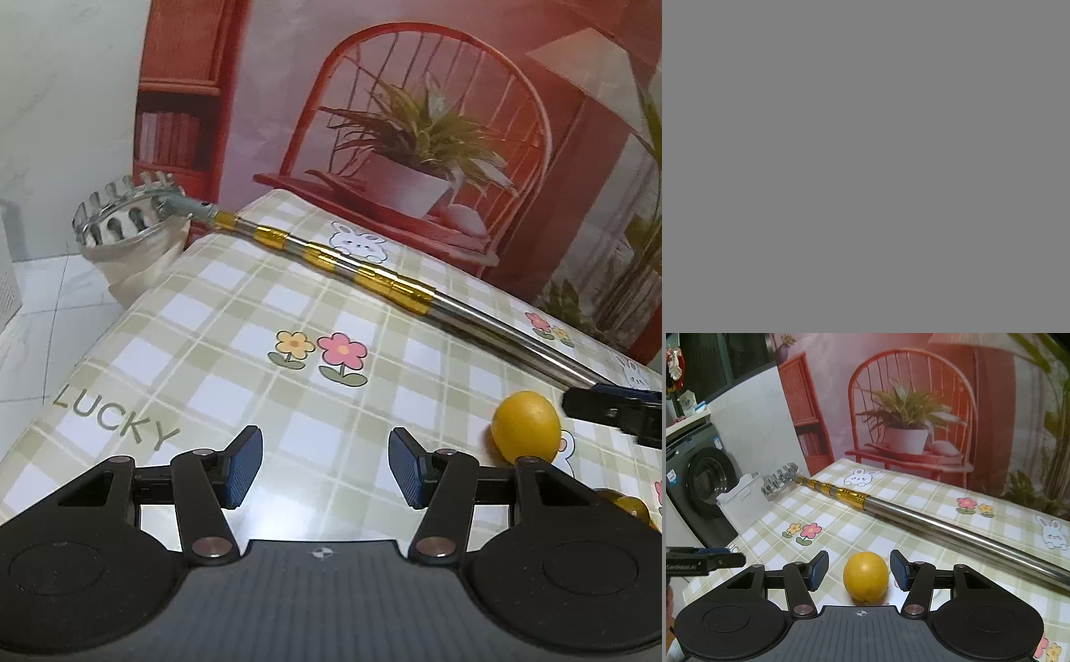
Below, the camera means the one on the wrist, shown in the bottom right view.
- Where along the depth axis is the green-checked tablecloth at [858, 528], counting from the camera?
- The z-distance from the camera to the green-checked tablecloth at [858, 528] is 0.345m.
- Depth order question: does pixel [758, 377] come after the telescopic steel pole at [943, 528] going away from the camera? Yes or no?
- Yes
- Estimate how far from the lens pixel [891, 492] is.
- Along the camera's viewing axis, pixel [891, 492] is 0.415m out.
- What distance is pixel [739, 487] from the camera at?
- Measured from the camera, pixel [739, 487] is 1.070m away.
